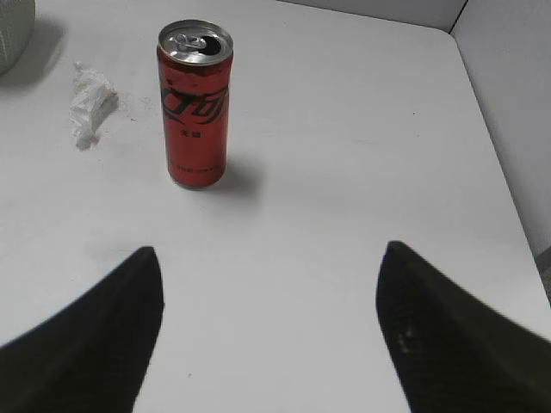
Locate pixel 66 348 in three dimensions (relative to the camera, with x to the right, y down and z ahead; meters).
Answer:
(-0.036, 0.027, 0.072)

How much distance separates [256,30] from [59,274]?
40.2 centimetres

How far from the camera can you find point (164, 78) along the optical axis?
30.3 cm

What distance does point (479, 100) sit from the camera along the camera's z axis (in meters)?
0.557

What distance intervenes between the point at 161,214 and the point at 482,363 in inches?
12.98

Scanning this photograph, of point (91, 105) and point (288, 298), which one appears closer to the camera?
point (288, 298)

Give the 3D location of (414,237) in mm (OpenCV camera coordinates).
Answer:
(127, 43, 391)

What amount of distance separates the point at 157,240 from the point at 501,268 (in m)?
0.303

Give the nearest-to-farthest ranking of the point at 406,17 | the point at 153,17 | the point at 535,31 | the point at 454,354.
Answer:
the point at 454,354 → the point at 535,31 → the point at 153,17 → the point at 406,17

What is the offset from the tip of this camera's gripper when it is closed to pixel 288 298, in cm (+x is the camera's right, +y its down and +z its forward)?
(1.0, 6.0, 21.4)

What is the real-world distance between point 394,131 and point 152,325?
0.420m

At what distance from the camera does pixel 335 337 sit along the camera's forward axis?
1.051ft

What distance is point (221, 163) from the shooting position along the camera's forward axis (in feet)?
1.275

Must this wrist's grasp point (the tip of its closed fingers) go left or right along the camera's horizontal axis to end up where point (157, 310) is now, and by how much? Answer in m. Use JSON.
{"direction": "left", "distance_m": 0.031}

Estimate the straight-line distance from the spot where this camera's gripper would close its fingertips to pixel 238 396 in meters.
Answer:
0.201

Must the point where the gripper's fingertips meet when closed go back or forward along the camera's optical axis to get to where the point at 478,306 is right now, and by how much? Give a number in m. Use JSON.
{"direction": "back", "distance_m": 0.036}

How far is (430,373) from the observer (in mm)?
90

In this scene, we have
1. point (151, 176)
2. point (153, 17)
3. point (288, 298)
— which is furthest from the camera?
point (153, 17)

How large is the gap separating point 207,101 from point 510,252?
307mm

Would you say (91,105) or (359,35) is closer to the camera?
(91,105)

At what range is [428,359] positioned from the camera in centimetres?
9.0

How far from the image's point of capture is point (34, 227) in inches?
13.59

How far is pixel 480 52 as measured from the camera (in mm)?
572

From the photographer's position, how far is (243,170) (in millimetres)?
414

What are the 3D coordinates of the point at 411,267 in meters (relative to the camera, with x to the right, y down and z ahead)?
(0.032, 0.018, 0.101)

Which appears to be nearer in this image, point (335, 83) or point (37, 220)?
point (37, 220)

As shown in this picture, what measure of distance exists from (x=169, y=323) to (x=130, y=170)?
155mm
